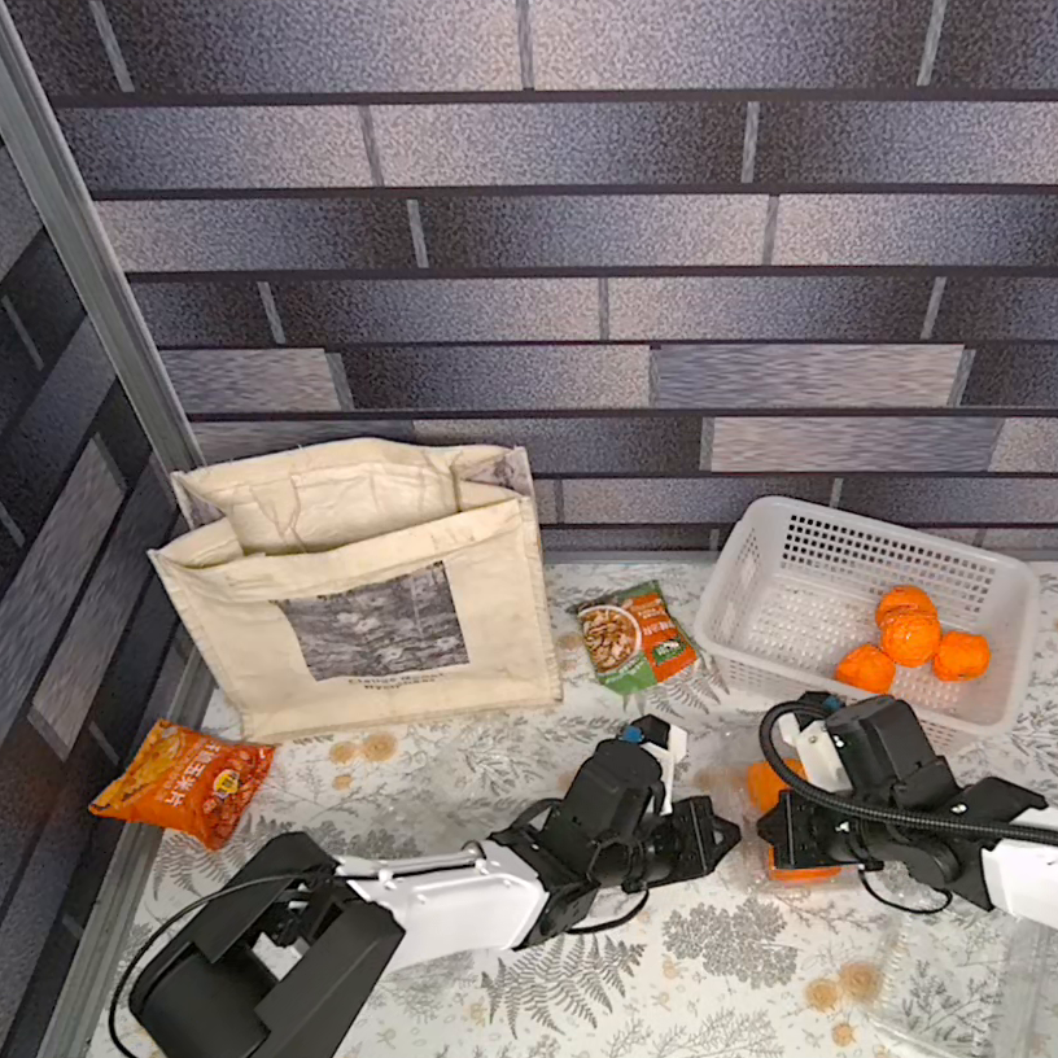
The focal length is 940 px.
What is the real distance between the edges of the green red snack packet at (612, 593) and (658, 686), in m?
0.134
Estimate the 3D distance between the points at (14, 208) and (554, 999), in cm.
87.5
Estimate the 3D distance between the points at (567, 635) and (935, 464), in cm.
50.5
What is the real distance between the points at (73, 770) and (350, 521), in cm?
36.9
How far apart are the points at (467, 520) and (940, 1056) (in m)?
0.636
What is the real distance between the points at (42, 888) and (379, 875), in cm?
55.4
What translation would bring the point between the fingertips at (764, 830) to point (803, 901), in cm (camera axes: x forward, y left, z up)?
6.4, -4.8, -8.4
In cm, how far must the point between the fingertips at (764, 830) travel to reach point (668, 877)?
11.7
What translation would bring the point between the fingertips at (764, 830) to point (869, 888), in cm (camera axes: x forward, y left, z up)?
-11.4, -6.9, -2.5
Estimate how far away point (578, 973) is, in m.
0.894
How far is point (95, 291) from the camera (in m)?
0.948
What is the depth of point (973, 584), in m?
1.122
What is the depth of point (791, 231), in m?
0.956
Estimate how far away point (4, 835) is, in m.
0.835
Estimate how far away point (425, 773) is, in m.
1.033
